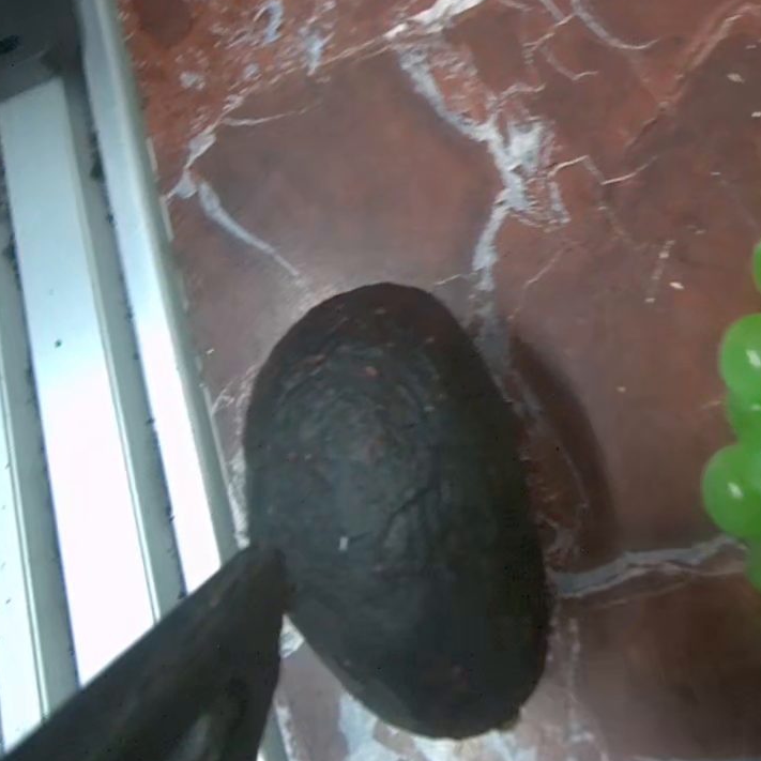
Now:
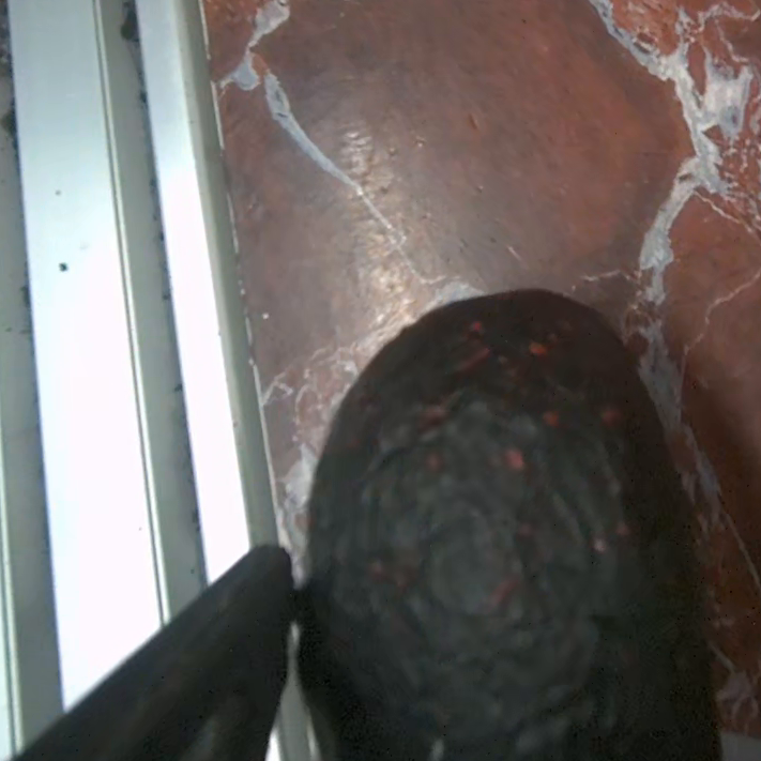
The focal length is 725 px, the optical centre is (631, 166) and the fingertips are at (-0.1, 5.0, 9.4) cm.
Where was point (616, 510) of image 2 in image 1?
[437, 388]
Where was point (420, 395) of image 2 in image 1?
[307, 351]
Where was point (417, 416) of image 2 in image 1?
[307, 363]
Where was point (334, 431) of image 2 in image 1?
[254, 392]
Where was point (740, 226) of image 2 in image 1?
[541, 229]
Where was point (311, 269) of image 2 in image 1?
[242, 313]
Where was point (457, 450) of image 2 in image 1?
[333, 374]
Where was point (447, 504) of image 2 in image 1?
[332, 405]
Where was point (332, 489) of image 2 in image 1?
[257, 423]
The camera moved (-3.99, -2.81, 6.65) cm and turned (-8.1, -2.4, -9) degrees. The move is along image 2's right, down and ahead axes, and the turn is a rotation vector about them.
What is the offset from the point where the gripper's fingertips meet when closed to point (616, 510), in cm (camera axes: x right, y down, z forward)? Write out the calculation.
In image 1: (437, 388)
Lens distortion: small
Without the rotation = (437, 388) rotated by (8.1, 2.4, 9) degrees = (451, 249)
Disparity in y = 249 - 510 = -261 px
Pixels from centre = 249 - 166 = 83 px
Depth = (focal length · move down - pixels from centre · move ahead) / disparity = (725 · (-2.81) - 83 · 6.65) / (-261) = (-2037.25 - 551.95) / (-261) = -2589.2 / (-261) = 9.9 cm
Right of the camera ≈ -0.2 cm
Down from the camera ≈ 4.4 cm
Offset = (right, down, depth) - fingertips = (-0.2, 4.4, 9.9) - (-0.1, 5.0, 9.4) = (-0.1, -0.6, 0.5) cm
Between the fingers? maybe
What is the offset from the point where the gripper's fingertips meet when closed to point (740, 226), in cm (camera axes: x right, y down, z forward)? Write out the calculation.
In image 1: (541, 229)
Lens distortion: small
Without the rotation = (541, 229) rotated by (8.1, 2.4, 9) degrees = (571, 114)
Disparity in x = 571 - 740 = -169 px
Pixels from centre = 571 - 631 = -60 px
Depth = (focal length · move right - pixels from centre · move ahead) / disparity = (725 · (-3.99) - (-60) · 6.65) / (-169) = (-2892.75 - (-399)) / (-169) = -2493.75 / (-169) = 14.8 cm
Right of the camera = (x - centre x) · depth / focal length = (740 - 631) · 14.8 / 725 = 2.2 cm
Down from the camera = (y - centre y) · depth / focal length = (226 - 166) · 14.8 / 725 = 1.2 cm
Offset = (right, down, depth) - fingertips = (2.2, 1.2, 14.8) - (-0.1, 5.0, 9.4) = (2.3, -3.8, 5.4) cm
Between the fingers? no
